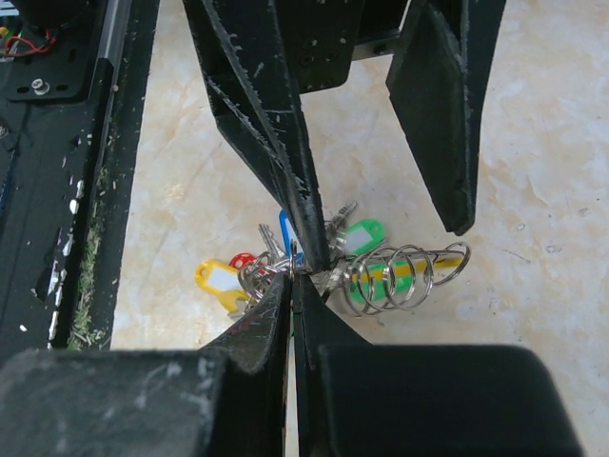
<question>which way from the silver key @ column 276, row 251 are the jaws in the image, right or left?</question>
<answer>Right.</answer>
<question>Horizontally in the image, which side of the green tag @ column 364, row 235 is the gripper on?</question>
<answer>Left.</answer>
